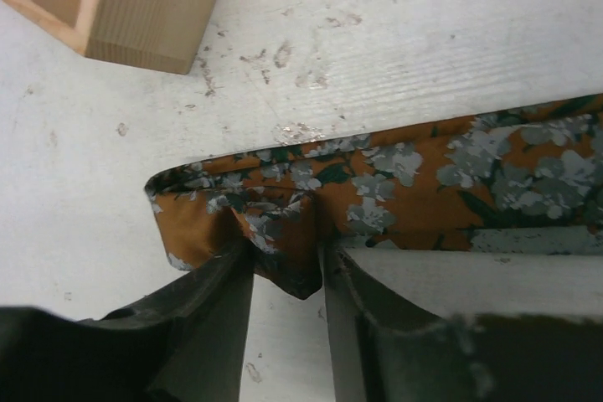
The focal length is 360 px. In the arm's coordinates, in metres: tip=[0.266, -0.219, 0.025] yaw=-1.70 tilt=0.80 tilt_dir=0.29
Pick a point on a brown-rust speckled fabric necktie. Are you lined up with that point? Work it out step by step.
Brown-rust speckled fabric necktie: at (523, 179)
Going straight down, the gripper lands at: (285, 246)
Offset right in the picture ≈ 0.082 m
Offset up in the picture ≈ 0.032 m
Picture right, in the arm's axes = (cos(yaw), sin(yaw)) = (cos(-1.70), sin(-1.70)) = (-0.129, -0.992)
Picture up, in the arm's axes = (-sin(yaw), cos(yaw)) = (0.992, -0.129)
Move = offset right × picture right + offset up × picture up = 0.082 × (-0.129, -0.992) + 0.032 × (0.992, -0.129) = (0.021, -0.085) m
Target = tip + move = (0.266, -0.219) + (0.021, -0.085) = (0.287, -0.304) m
Length of the move = √(0.021² + (-0.085)²) = 0.088 m
Lined up (within 0.02 m)? 0.088 ≥ 0.02, so no
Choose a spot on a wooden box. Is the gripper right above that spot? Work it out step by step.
Wooden box: at (143, 33)
Going straight down, the gripper lands at: (285, 246)
Offset right in the picture ≈ -0.049 m
Offset up in the picture ≈ 0.082 m
Picture right, in the arm's axes = (cos(yaw), sin(yaw)) = (cos(-1.70), sin(-1.70)) = (-0.129, -0.992)
Picture up, in the arm's axes = (-sin(yaw), cos(yaw)) = (0.992, -0.129)
Move = offset right × picture right + offset up × picture up = -0.049 × (-0.129, -0.992) + 0.082 × (0.992, -0.129) = (0.088, 0.038) m
Target = tip + move = (0.266, -0.219) + (0.088, 0.038) = (0.354, -0.181) m
Length of the move = √(0.088² + 0.038²) = 0.096 m
Lined up (within 0.02 m)? 0.096 ≥ 0.02, so no
